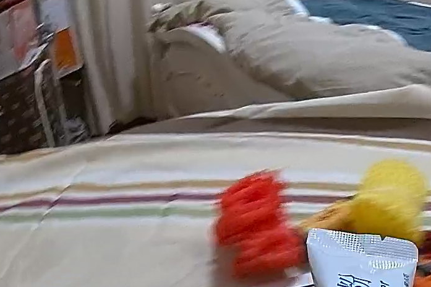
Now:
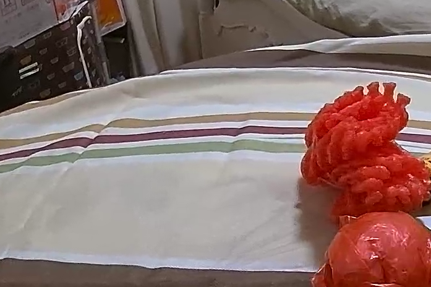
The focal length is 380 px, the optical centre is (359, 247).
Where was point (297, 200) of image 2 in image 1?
[212, 257]
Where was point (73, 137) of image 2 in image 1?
[39, 197]
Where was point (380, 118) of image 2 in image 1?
[264, 200]
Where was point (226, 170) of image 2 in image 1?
[159, 233]
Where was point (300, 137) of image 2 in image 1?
[217, 204]
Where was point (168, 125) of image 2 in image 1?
[115, 191]
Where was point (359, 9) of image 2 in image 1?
[287, 67]
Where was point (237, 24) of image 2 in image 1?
[185, 70]
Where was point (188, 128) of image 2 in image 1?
[131, 195]
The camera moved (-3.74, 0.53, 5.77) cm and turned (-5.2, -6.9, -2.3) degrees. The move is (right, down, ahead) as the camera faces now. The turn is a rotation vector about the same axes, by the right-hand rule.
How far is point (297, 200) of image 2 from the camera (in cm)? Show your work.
Same point in image 1: (212, 257)
Lens distortion: too large to triangulate
Depth by eye ≈ 19.5 cm
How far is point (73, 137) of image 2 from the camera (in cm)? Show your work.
Same point in image 1: (39, 197)
Lens distortion: too large to triangulate
Depth by eye ≈ 23.5 cm
